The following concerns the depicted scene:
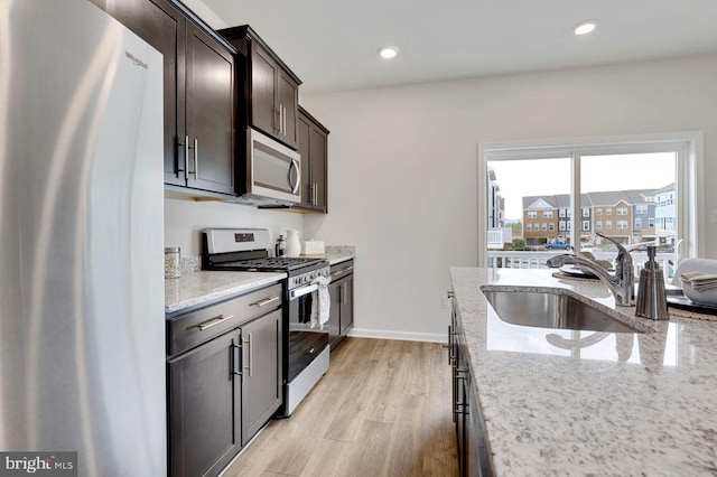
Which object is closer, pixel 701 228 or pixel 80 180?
pixel 80 180

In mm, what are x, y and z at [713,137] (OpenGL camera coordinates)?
(3103, 887, -2957)

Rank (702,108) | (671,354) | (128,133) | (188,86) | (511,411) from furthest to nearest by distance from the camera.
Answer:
(702,108), (188,86), (128,133), (671,354), (511,411)

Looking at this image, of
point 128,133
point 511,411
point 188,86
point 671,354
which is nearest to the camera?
point 511,411

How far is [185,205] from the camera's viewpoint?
2.13m

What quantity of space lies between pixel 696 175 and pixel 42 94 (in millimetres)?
4309

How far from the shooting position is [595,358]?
664 millimetres

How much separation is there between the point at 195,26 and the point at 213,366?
65.1 inches

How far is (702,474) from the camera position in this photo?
1.15ft

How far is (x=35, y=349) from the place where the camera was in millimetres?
719

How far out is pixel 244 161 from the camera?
204 cm

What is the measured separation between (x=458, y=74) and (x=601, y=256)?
89.0 inches

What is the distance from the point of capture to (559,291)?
1472 millimetres

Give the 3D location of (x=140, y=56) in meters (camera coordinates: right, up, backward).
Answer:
(-0.64, 0.54, -1.00)

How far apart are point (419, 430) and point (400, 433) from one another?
12 cm

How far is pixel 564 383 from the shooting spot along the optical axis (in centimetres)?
56

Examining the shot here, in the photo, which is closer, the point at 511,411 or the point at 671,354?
the point at 511,411

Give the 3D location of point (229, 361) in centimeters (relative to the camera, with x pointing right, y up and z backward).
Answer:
(-58, -55, -151)

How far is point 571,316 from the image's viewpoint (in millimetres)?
1424

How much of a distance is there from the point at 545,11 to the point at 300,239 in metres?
2.90

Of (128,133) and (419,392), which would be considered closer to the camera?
(128,133)

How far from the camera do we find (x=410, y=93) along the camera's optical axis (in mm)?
3512

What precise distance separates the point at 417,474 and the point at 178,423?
1.10m
